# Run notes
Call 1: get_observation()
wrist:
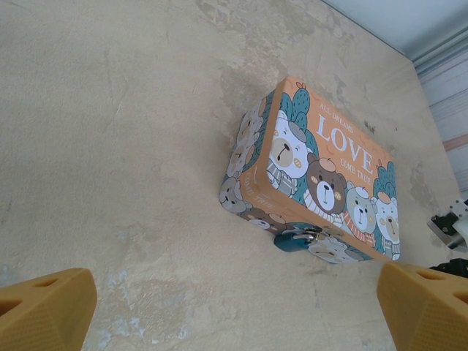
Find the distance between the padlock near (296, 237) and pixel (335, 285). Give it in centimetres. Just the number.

9.8

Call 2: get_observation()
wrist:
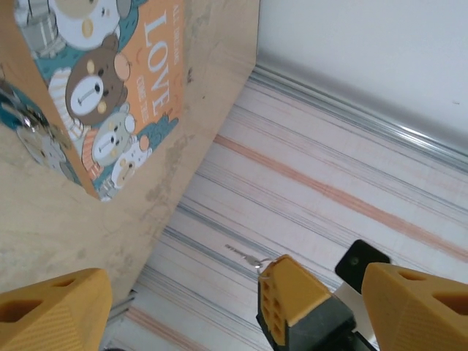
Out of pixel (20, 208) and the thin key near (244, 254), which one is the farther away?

thin key near (244, 254)

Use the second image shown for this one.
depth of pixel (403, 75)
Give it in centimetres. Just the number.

70.6

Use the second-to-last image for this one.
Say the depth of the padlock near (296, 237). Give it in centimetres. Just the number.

26.6

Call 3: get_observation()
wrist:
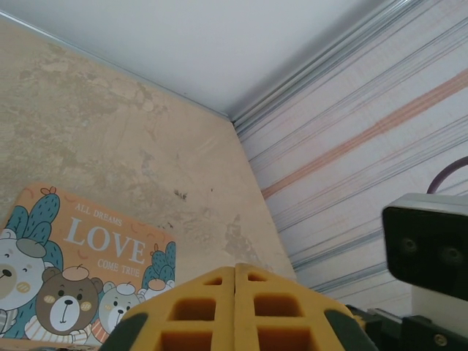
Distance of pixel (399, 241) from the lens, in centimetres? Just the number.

14.5

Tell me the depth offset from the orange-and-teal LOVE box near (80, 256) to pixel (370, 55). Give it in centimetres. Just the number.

47.2

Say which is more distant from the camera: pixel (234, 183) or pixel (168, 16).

pixel (234, 183)

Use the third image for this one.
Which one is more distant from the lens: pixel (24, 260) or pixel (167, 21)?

pixel (167, 21)

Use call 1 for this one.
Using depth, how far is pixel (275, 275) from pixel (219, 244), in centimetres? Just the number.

6.8

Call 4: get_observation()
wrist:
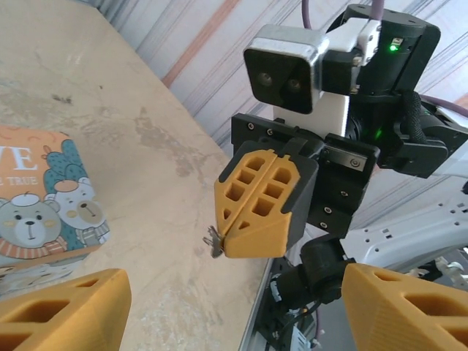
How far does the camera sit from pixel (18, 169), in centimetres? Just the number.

23.5

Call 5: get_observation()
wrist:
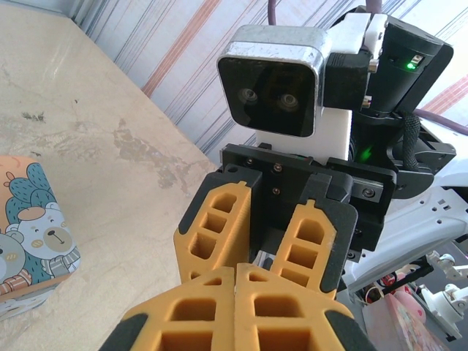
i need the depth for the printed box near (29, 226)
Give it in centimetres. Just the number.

23.7

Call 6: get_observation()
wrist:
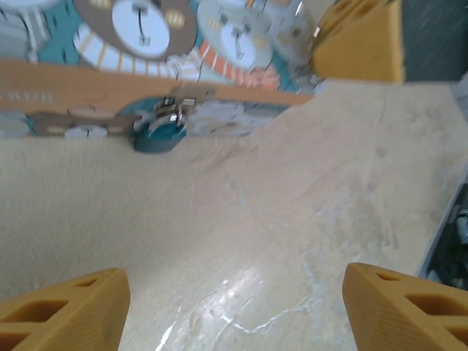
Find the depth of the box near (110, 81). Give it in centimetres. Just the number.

10.5

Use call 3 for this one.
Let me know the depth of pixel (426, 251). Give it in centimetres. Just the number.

13.6

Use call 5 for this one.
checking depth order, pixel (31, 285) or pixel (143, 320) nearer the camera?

pixel (143, 320)

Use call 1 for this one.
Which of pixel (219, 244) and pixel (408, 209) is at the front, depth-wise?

pixel (219, 244)

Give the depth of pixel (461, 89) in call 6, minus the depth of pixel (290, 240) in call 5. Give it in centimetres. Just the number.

44.2

